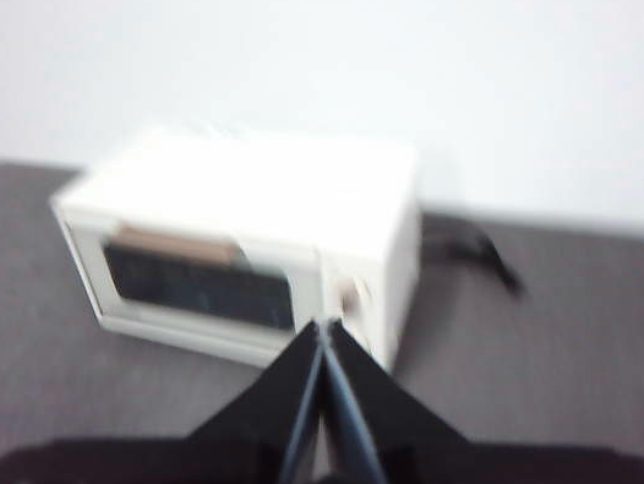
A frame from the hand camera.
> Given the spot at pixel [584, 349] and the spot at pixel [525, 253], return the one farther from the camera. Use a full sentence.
Between the spot at pixel [525, 253] and the spot at pixel [584, 349], the one that lies farther from the camera is the spot at pixel [525, 253].
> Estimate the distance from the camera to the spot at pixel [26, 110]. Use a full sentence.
From where the picture was taken, the spot at pixel [26, 110] is about 1012 millimetres away.
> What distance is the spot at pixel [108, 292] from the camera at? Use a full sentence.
The z-distance from the camera to the spot at pixel [108, 292] is 657 millimetres.
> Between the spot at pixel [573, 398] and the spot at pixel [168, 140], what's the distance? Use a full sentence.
distance from the spot at pixel [573, 398] to the spot at pixel [168, 140] is roughly 553 millimetres
